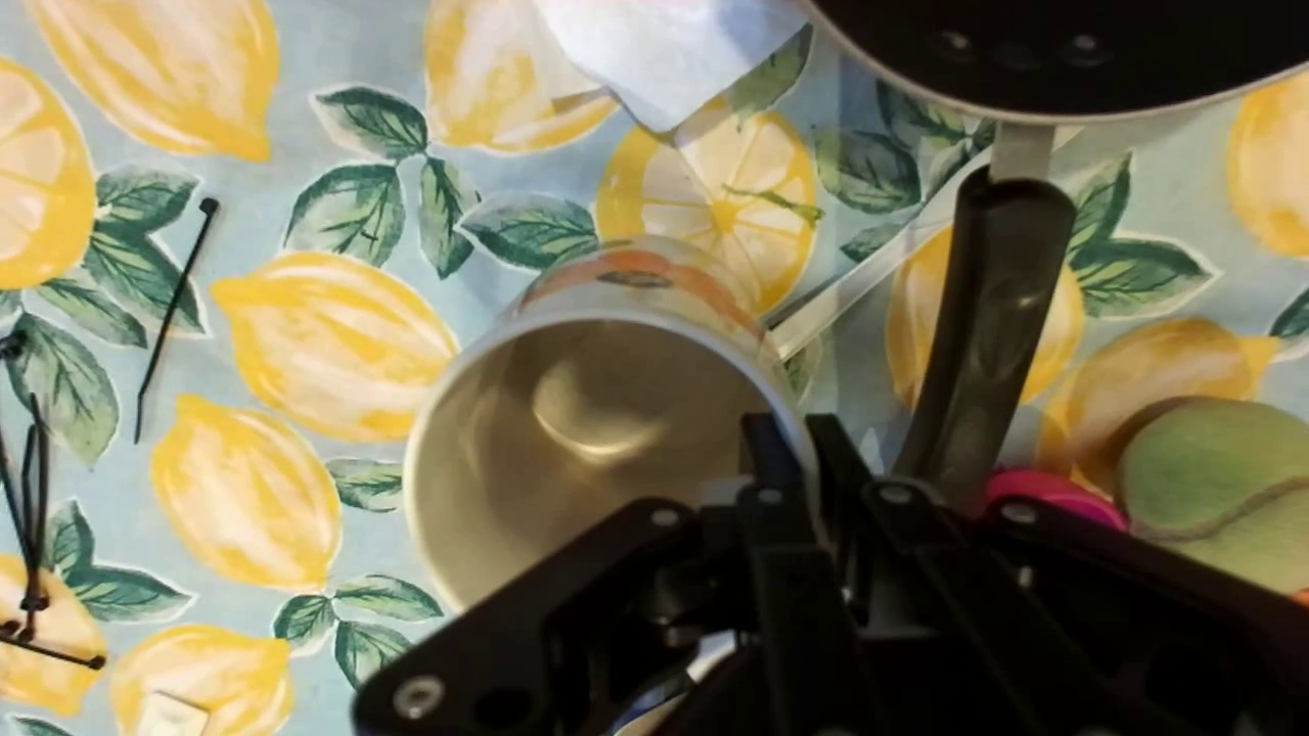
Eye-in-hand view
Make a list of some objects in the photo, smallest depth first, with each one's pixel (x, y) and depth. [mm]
1. black frying pan: [1034, 66]; 181 mm
2. white paper napkin: [665, 59]; 213 mm
3. green tennis ball: [1221, 484]; 238 mm

